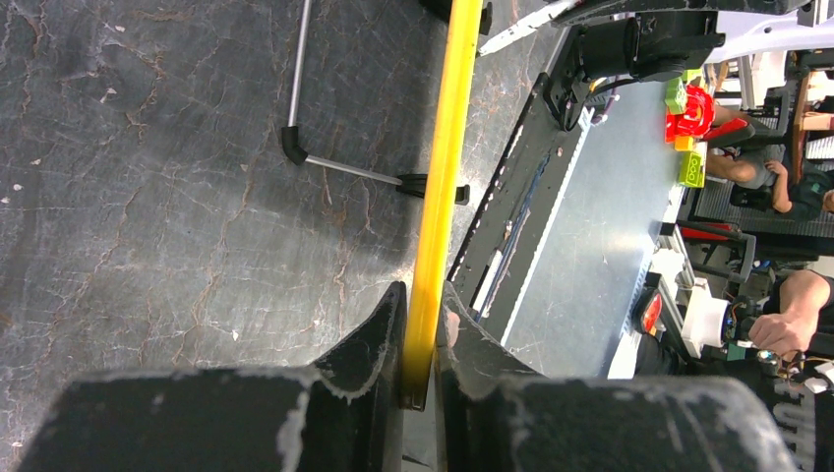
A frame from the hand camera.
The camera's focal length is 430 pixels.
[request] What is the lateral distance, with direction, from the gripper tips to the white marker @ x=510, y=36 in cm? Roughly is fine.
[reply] 6 centimetres to the right
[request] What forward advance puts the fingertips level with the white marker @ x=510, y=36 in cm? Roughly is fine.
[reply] 18 centimetres
